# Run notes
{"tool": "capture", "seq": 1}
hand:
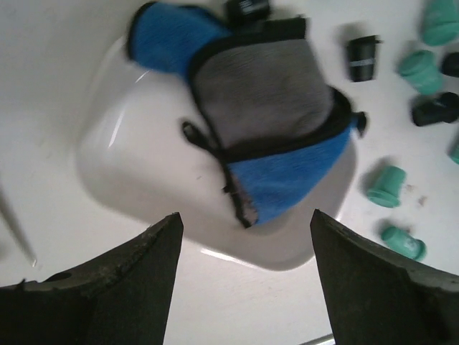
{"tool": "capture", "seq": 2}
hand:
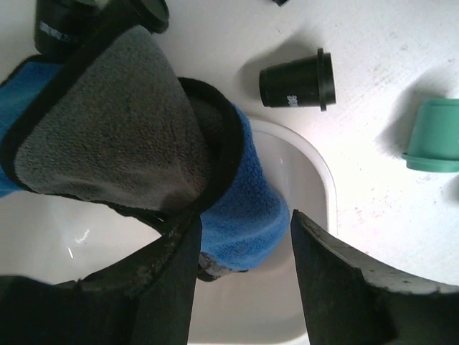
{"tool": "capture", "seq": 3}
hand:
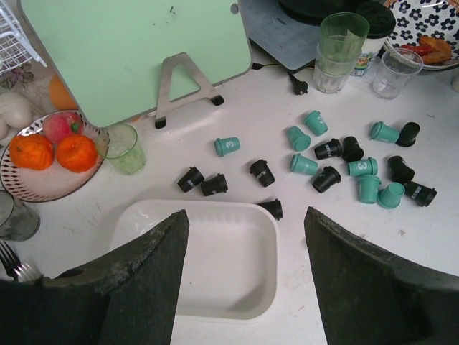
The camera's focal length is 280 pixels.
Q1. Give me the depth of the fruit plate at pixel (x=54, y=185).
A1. approx. 52.4 cm

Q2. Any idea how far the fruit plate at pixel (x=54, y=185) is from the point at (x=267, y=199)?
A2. approx. 39.9 cm

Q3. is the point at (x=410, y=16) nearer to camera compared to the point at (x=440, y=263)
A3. no

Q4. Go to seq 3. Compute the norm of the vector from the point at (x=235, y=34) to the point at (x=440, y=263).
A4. approx. 52.3 cm

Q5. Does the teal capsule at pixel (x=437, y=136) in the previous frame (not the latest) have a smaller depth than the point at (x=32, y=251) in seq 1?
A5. yes

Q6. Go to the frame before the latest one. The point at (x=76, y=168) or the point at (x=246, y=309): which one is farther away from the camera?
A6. the point at (x=246, y=309)

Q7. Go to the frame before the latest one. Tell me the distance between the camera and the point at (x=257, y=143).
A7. approx. 20.8 cm

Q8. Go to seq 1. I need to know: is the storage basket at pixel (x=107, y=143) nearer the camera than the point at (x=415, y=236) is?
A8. yes

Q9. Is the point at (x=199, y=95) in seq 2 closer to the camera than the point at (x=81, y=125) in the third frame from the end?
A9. yes

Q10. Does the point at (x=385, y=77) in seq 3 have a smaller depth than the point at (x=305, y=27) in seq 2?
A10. no

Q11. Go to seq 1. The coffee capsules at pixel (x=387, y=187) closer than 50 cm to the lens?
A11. yes

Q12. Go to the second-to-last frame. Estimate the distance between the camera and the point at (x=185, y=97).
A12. approx. 13.5 cm

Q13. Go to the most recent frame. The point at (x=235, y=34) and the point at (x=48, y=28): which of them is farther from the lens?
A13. the point at (x=235, y=34)

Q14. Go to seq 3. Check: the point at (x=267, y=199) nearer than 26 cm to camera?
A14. no

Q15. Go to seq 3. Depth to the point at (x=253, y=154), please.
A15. approx. 54.0 cm

